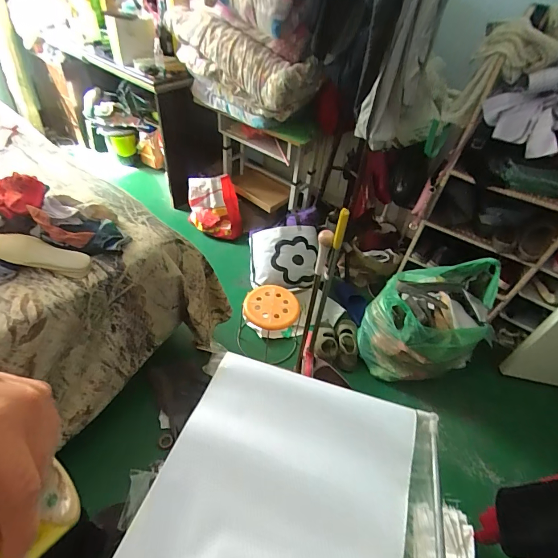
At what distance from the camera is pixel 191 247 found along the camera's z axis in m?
1.22

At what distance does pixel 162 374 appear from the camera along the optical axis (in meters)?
1.46

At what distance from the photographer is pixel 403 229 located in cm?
204.1

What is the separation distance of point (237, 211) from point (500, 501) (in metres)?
1.85

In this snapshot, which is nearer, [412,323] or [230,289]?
[412,323]

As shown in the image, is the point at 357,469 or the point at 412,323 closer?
the point at 357,469

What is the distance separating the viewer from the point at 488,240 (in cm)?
151.6

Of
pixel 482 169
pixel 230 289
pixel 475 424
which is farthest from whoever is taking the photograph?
pixel 230 289

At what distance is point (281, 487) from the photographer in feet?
1.36

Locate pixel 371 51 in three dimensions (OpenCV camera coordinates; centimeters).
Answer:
(29.6, -73.3, 113.1)

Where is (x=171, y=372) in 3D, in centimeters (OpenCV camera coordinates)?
(-44.9, 39.1, 147.5)

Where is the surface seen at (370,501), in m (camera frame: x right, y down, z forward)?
(0.107, 0.260, 0.411)

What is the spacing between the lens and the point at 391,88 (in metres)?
1.24

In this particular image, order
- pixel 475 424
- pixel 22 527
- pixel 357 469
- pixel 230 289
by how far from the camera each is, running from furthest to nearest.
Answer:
1. pixel 230 289
2. pixel 475 424
3. pixel 357 469
4. pixel 22 527

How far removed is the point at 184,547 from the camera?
1.205ft

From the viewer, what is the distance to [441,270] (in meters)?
1.57

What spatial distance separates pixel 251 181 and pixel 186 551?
2090 millimetres

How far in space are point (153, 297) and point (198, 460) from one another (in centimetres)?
83.4

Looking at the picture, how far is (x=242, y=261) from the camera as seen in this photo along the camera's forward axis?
204.1cm

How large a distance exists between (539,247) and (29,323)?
1.80 m

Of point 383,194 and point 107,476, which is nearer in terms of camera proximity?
point 107,476

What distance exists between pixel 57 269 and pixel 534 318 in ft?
6.50

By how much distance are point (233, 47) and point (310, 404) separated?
5.161 ft
